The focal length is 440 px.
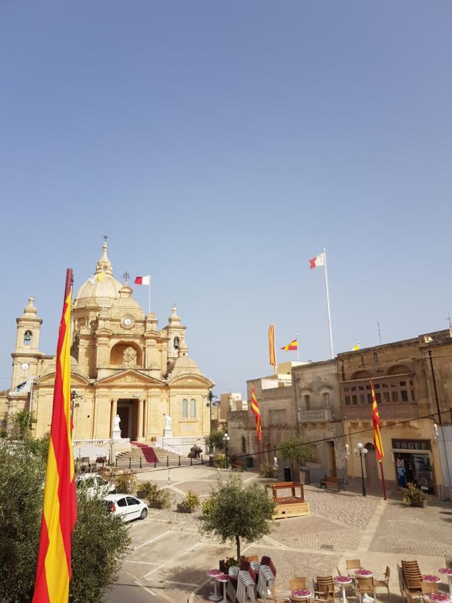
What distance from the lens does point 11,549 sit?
8297 mm

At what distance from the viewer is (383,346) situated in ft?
96.8

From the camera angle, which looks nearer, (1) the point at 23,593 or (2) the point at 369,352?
(1) the point at 23,593

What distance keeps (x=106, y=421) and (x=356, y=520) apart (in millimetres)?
36511

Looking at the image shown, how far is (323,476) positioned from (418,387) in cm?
1094

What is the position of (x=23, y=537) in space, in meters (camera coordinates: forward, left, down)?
(8.64, 4.01, 4.68)

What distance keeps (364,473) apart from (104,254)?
54822 millimetres

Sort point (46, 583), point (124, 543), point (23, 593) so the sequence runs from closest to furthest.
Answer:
point (46, 583)
point (23, 593)
point (124, 543)

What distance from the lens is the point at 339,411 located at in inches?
1273

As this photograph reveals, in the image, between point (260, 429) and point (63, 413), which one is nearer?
point (63, 413)

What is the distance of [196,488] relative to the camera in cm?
3022

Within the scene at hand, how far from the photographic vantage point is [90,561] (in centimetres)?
912

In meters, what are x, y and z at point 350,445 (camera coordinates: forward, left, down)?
(31.17, -8.92, 10.28)

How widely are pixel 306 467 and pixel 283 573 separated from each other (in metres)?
20.1

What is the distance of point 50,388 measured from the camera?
4925 cm

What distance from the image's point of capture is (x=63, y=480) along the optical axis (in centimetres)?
671

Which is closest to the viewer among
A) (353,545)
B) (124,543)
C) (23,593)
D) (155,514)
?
(23,593)

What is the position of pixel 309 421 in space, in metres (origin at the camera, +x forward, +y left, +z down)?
(34.66, -6.61, 9.57)

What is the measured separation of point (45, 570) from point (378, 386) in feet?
86.5

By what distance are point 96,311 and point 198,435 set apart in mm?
22677

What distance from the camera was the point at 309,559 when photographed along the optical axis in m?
15.9

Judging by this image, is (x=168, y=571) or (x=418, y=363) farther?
(x=418, y=363)

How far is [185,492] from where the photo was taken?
29.2m
